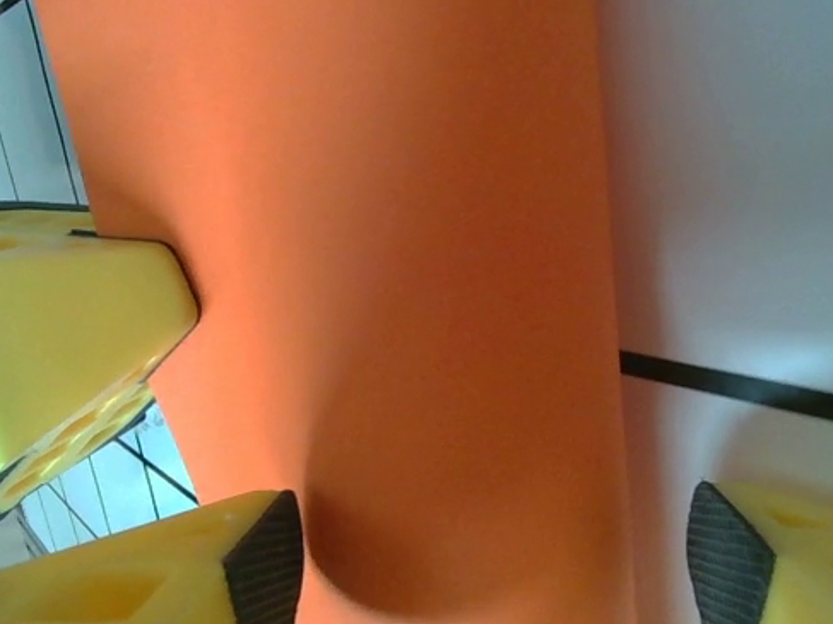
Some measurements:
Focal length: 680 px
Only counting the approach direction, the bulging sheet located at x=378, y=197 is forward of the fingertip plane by 0.02 metres.
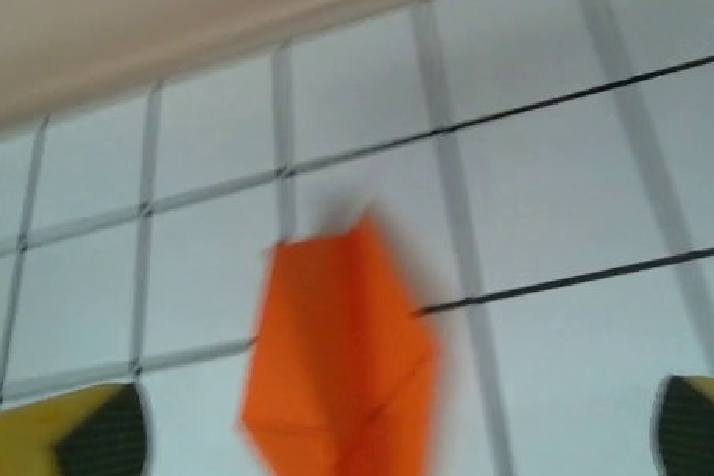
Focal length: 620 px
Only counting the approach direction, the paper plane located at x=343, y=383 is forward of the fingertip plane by 0.16 metres.
